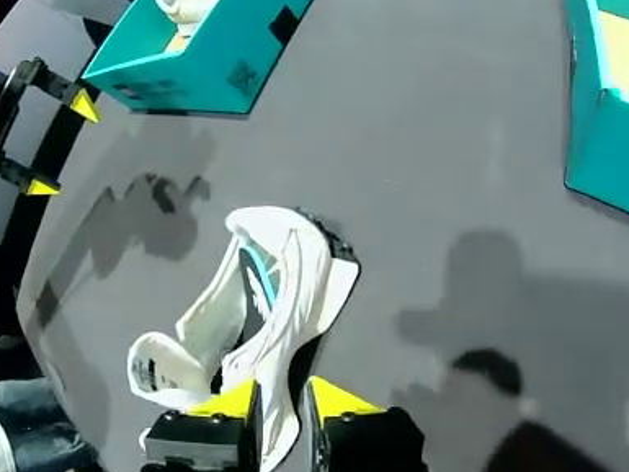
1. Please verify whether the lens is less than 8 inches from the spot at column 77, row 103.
No.
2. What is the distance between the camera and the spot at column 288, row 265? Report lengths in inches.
10.0 inches.
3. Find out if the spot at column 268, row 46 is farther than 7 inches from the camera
Yes.
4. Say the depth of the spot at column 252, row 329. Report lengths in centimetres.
32.7 centimetres.
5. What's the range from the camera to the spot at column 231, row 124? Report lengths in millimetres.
468 millimetres.
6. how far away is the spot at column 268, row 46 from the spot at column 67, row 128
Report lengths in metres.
2.300 metres.
